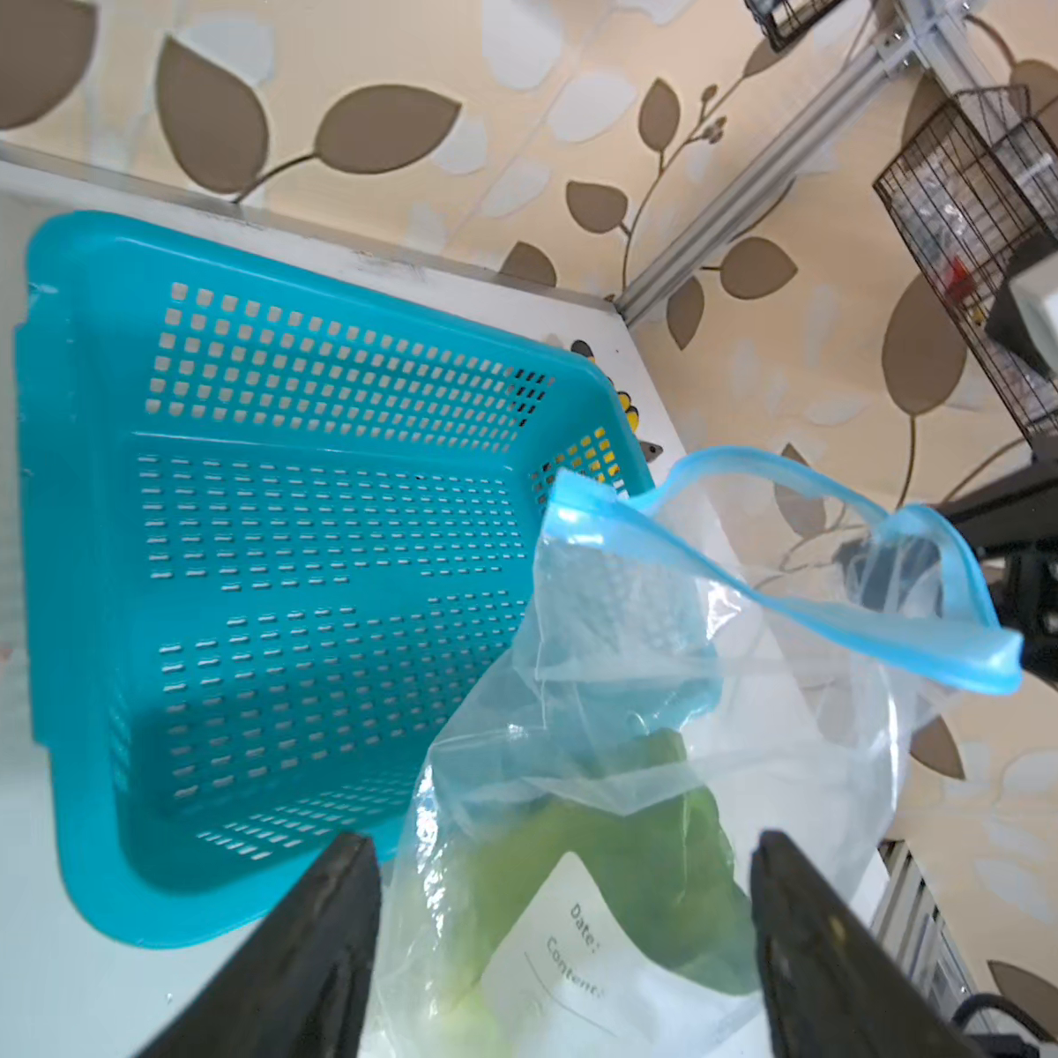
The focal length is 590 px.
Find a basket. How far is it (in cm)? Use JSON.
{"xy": [294, 450], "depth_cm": 37.5}
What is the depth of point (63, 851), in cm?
15.9
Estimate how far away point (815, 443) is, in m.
0.722
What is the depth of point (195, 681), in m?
0.286
